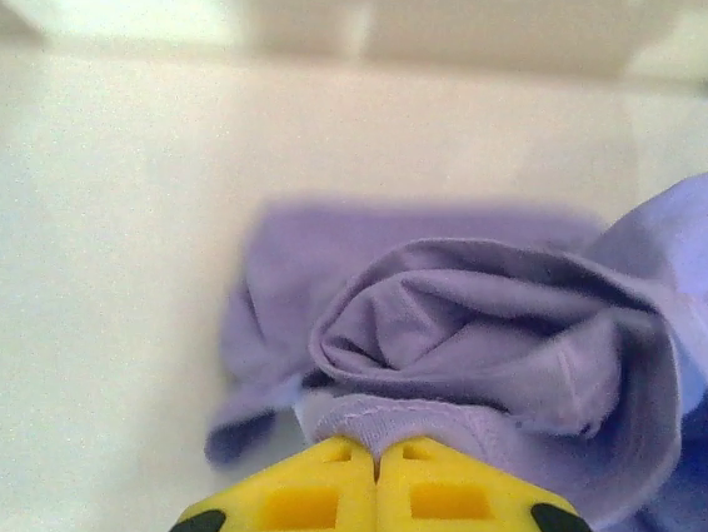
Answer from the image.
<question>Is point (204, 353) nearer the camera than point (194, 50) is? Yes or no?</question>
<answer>Yes</answer>
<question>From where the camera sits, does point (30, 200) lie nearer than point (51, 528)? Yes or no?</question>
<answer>No</answer>
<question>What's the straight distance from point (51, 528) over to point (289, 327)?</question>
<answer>About 156 millimetres, straight-line.</answer>
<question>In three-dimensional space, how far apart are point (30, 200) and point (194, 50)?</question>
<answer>My estimate is 232 millimetres.</answer>
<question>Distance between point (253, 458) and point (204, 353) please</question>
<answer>Approximately 73 millimetres.</answer>
